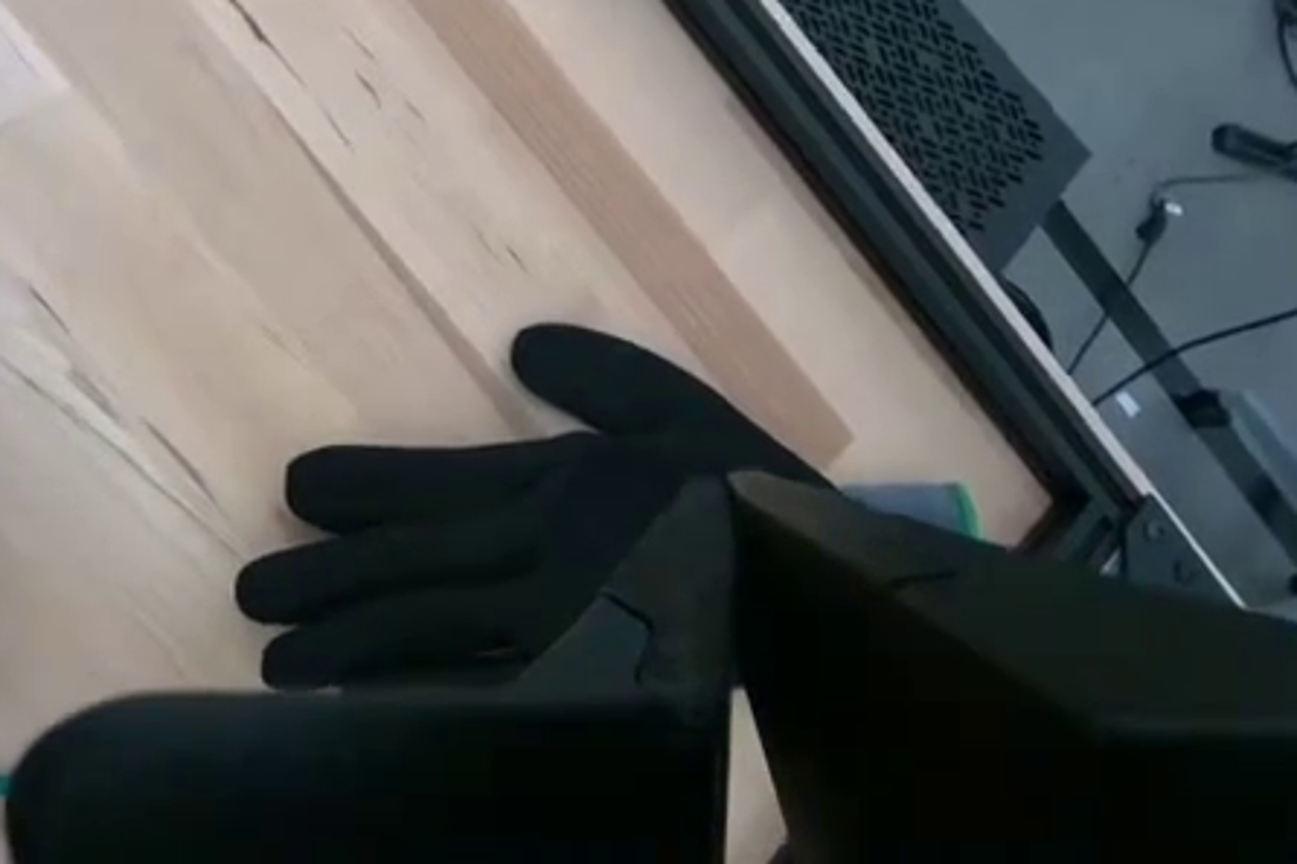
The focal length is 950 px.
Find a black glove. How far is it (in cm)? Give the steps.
Position in the image: (490, 530)
Endpoints: (273, 640), (715, 393)
Size in the image = √((715 - 273)² + (640 - 393)²) = 506 px
Physical size ≈ 15.5 cm
Distance from the camera = focal length × physical size / size in the image = 950 × 15.5 / 506 = 29.1 cm
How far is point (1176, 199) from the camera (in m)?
1.74
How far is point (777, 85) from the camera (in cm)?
35.2
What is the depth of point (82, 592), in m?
0.25
